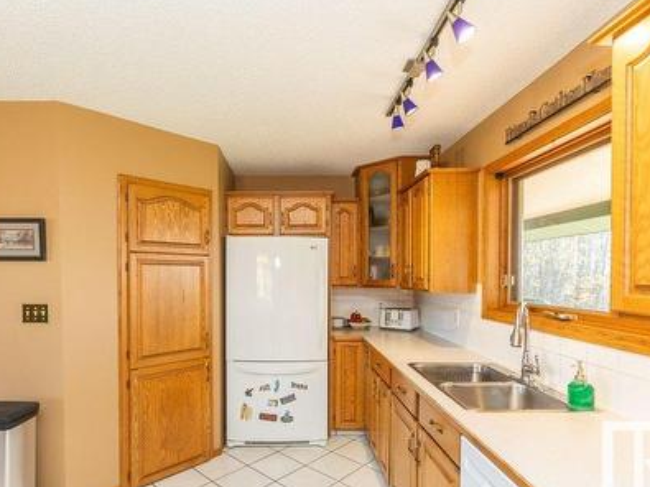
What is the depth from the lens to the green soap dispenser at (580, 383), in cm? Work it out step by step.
Edge pixels: (580, 361), (580, 411)
Real size parallel to the image plane ~ 19.7 cm
Apparent size = 411 - 361 = 50 px
Focal length ~ 370 px
Distance from the camera = focal length * real size / apparent size = 370 * 19.7 / 50 = 145.8 cm
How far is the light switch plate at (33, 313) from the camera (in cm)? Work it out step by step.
Edge pixels: (21, 313), (49, 313)
Real size parallel to the image plane ~ 15.9 cm
Apparent size = 49 - 21 = 28 px
Distance from the camera = focal length * real size / apparent size = 370 * 15.9 / 28 = 210.1 cm
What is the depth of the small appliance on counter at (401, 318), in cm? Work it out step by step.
Edge pixels: (378, 318), (419, 320)
Real size parallel to the image plane ~ 38.4 cm
Apparent size = sqrt((419 - 378)**2 + (320 - 318)**2) = 41 px
Distance from the camera = focal length * real size / apparent size = 370 * 38.4 / 41 = 346.5 cm
